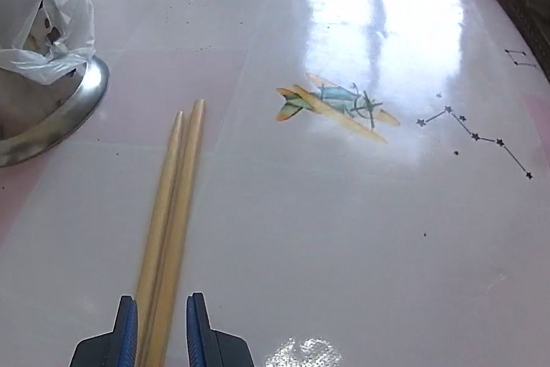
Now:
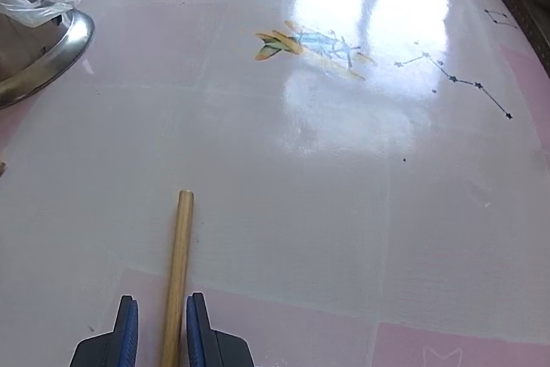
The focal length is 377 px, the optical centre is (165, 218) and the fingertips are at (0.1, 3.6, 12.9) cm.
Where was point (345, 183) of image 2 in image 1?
[365, 264]
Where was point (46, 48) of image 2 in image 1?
[61, 101]
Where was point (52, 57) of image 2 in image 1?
[68, 109]
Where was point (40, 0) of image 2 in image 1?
[52, 52]
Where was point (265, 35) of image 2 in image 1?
[286, 91]
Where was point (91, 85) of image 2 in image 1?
[110, 144]
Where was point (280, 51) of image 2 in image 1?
[302, 109]
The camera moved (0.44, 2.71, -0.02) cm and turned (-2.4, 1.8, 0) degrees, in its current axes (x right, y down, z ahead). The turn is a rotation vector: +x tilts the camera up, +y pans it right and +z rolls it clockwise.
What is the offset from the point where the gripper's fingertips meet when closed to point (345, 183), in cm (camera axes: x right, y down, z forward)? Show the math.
Same point in image 1: (365, 264)
Lens distortion: too large to triangulate
Depth by eye ≈ 14.2 cm
Right of the camera ≈ 7.4 cm
Down from the camera ≈ -1.4 cm
From the fingertips = (right, down, depth) - fingertips = (7.4, -1.4, 14.2) - (0.1, 3.6, 12.9) = (7.3, -5.0, 1.3) cm
Between the fingers? no
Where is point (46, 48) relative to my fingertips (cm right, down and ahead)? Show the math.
Same point in image 1: (61, 101)
Lens distortion: too large to triangulate
Depth by eye ≈ 21.7 cm
Right of the camera ≈ -7.7 cm
Down from the camera ≈ -11.0 cm
From the fingertips = (right, down, depth) - fingertips = (-7.7, -11.0, 21.7) - (0.1, 3.6, 12.9) = (-7.8, -14.6, 8.8) cm
Between the fingers? no
